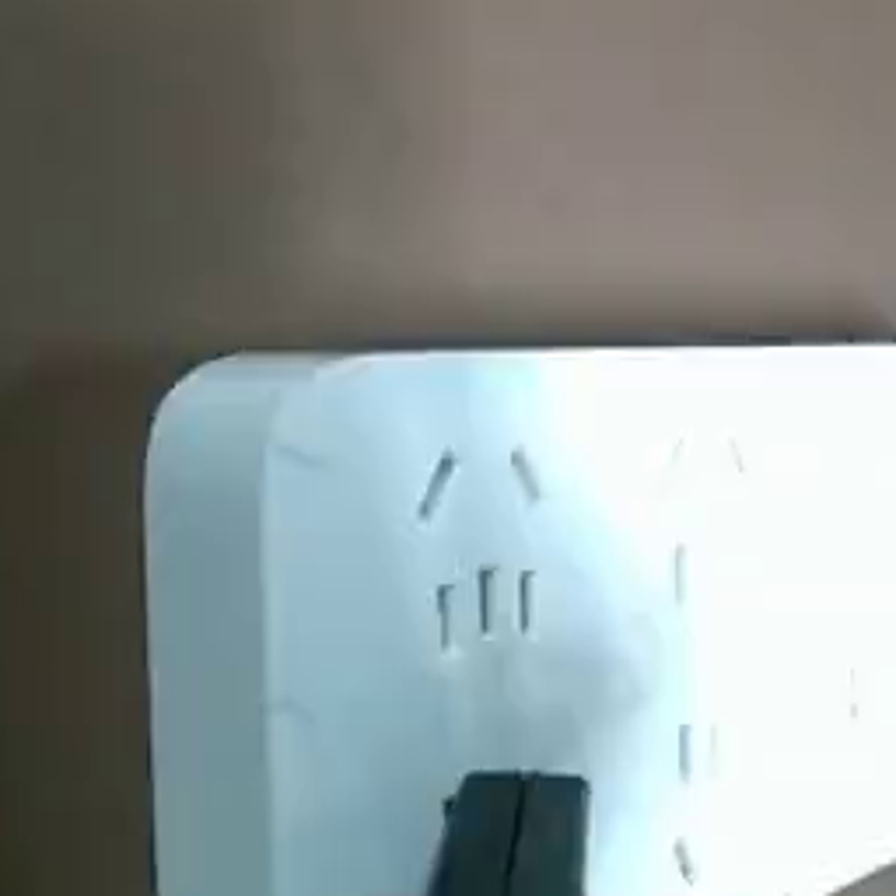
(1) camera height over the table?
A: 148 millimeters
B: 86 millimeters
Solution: A
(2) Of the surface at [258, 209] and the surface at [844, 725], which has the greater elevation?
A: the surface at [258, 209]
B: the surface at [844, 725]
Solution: B
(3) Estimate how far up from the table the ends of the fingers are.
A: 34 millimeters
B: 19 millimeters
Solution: A
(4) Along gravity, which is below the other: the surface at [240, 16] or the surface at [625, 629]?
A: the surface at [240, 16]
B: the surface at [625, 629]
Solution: A
